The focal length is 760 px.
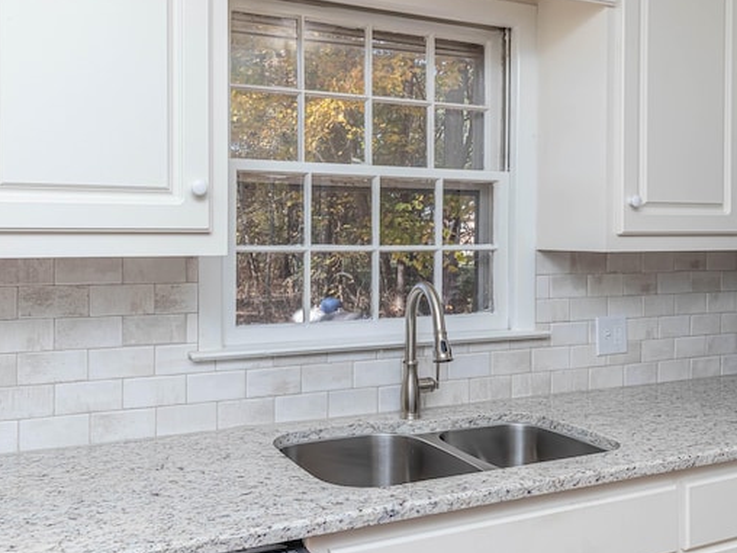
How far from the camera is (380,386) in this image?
2028mm

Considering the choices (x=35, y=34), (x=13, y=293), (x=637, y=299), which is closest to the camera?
(x=35, y=34)

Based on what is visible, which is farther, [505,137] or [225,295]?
[505,137]

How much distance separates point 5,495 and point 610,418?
1.40 m

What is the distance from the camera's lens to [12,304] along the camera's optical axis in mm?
1636

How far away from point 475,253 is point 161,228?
42.0 inches

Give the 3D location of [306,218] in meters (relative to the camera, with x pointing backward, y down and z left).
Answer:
(-1.99, -0.15, 0.16)

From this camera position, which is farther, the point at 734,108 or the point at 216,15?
the point at 734,108

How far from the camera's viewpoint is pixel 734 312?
2592mm

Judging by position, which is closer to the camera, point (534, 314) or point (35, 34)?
point (35, 34)

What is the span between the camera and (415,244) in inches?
84.1

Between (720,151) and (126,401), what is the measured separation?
168 centimetres

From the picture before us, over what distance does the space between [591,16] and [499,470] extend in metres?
1.21

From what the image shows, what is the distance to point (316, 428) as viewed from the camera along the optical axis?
1854 millimetres

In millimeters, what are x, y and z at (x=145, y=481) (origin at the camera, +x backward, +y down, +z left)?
(-1449, 389, 424)

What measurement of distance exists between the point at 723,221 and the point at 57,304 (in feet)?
5.68

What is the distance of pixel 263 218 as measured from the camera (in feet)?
6.36

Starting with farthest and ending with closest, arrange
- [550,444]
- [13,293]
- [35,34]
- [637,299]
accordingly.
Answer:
[637,299] > [550,444] > [13,293] > [35,34]

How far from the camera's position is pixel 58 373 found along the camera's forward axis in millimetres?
1683

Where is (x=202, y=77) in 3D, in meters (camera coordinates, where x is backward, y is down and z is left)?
(-1.47, -0.39, 0.32)

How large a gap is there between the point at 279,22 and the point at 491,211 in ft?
2.66

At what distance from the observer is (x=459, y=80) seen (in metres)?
2.20

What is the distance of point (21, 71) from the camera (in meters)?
1.33
